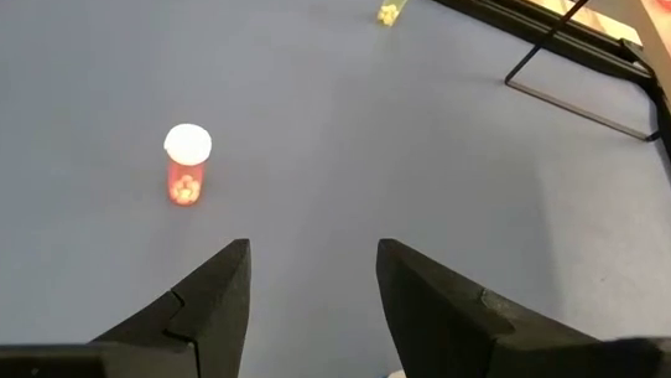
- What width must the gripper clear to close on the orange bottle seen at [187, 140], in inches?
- 0.9 inches
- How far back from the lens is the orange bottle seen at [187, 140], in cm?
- 24.4 centimeters
